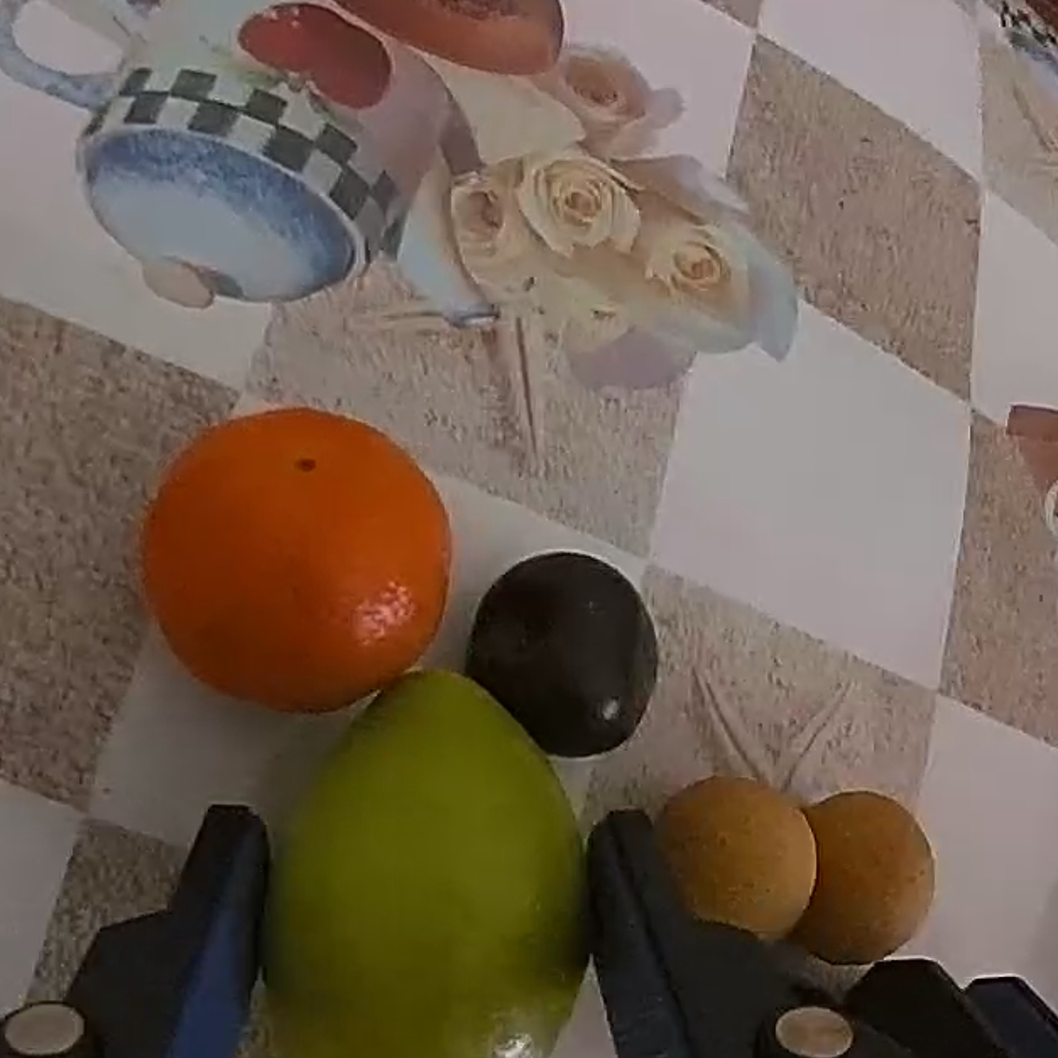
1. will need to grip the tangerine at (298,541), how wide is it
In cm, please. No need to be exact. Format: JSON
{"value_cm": 4}
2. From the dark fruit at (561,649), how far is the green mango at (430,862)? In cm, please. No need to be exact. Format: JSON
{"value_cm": 4}
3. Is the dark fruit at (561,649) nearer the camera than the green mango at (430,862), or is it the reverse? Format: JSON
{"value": "green mango"}
